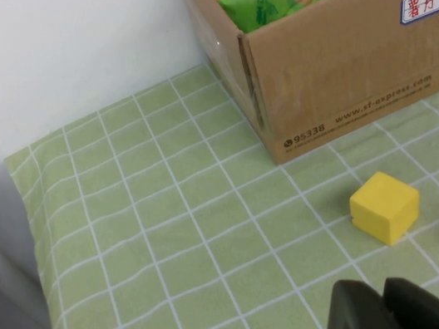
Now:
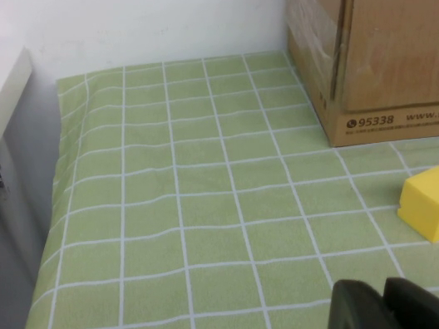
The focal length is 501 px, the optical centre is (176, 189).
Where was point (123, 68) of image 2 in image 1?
[62, 129]
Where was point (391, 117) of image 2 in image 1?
[321, 126]
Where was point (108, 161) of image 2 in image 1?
[81, 244]
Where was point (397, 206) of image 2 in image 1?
[351, 217]
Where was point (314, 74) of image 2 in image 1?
[241, 99]
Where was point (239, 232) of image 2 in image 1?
[220, 286]
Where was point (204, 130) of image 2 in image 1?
[159, 179]
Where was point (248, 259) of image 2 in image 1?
[236, 314]
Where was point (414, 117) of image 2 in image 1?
[342, 118]
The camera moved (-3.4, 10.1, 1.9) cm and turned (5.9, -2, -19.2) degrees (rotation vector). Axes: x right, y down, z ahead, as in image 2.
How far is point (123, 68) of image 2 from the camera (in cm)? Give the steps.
In image 1: (62, 129)
Lens distortion: small
With the camera's turn undone = (62, 129) rotated by (-5.9, 2, 19.2) degrees = (98, 150)
Parallax in y = 150 - 68 = 82 px
Pixels from centre = 150 - 189 = -39 px
Depth = (focal length × move down - pixels from centre × move ahead) / parallax = (501 × 10.1 - (-39) × 1.9) / 82 = (5060.1 - (-74.1)) / 82 = 5134.2 / 82 = 62.6 cm
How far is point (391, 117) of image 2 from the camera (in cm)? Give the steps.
In image 1: (321, 126)
Lens distortion: small
With the camera's turn undone = (321, 126) rotated by (-5.9, 2, 19.2) degrees = (344, 231)
Parallax in y = 231 - 117 = 114 px
Pixels from centre = 231 - 189 = 42 px
Depth = (focal length × move down - pixels from centre × move ahead) / parallax = (501 × 10.1 - 42 × 1.9) / 114 = (5060.1 - 79.8) / 114 = 4980.3 / 114 = 43.7 cm
